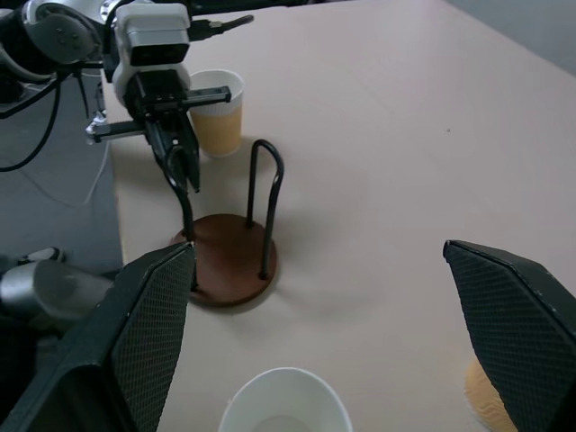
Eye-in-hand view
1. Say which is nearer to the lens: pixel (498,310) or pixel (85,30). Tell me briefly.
Of the two, pixel (498,310) and pixel (85,30), the one nearest the camera is pixel (498,310).
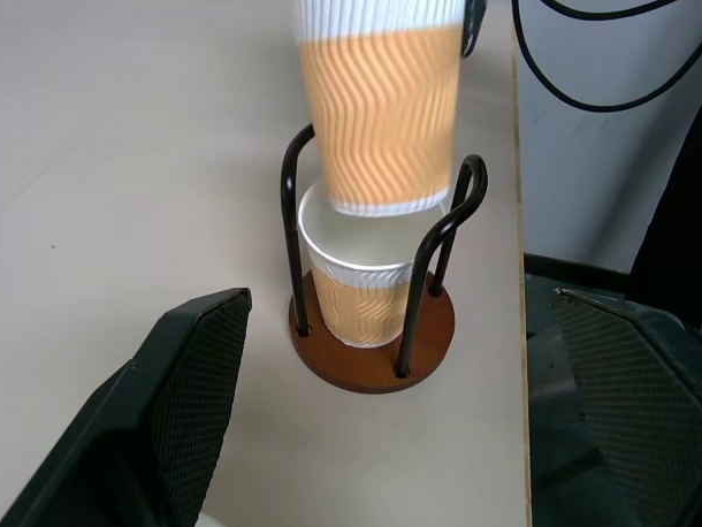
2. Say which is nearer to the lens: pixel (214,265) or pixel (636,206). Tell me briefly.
Of the two, pixel (214,265) and pixel (636,206), the one nearest the camera is pixel (214,265).
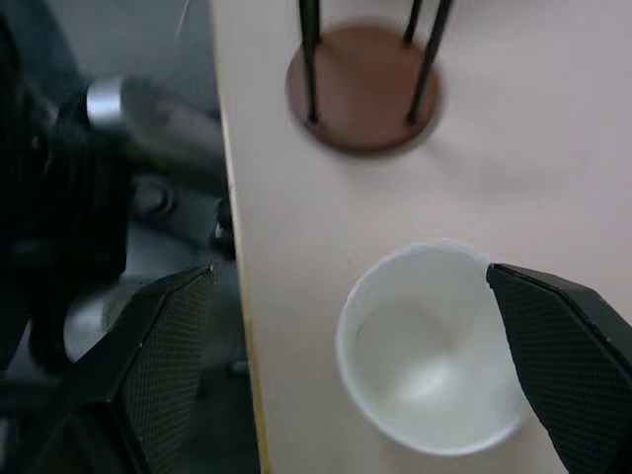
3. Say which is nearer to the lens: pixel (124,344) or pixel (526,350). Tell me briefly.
Of the two, pixel (124,344) and pixel (526,350), the one nearest the camera is pixel (124,344).
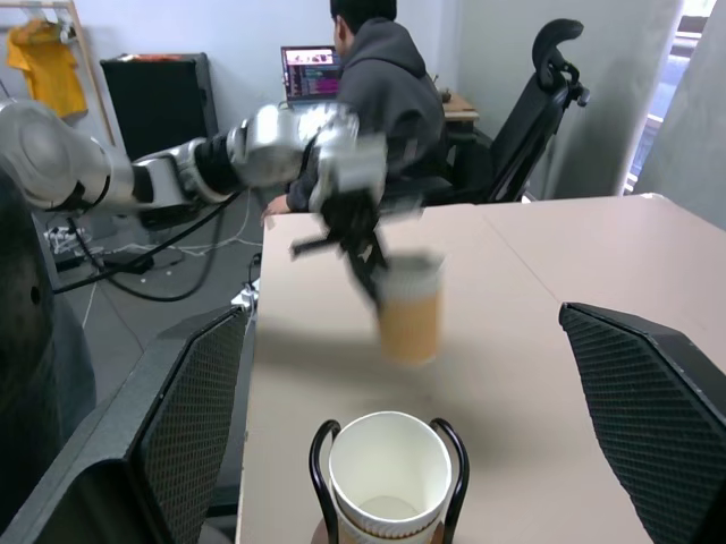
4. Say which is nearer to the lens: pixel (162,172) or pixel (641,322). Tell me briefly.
Of the two, pixel (162,172) and pixel (641,322), the one nearest the camera is pixel (641,322).
